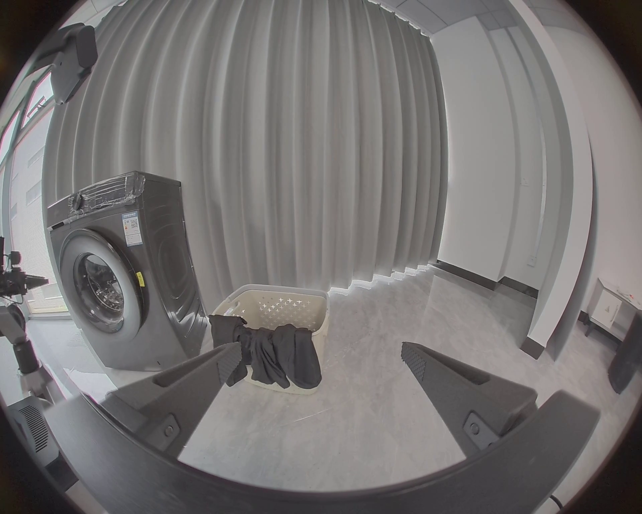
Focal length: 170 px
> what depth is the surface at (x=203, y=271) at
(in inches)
35.3 inches
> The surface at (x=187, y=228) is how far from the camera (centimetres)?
77.7 centimetres
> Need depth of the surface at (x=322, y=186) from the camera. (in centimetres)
104.5 centimetres
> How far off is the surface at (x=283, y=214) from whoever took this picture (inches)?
40.7 inches
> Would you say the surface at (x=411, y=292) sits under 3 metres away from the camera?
Yes
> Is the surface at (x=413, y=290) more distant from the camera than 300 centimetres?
No
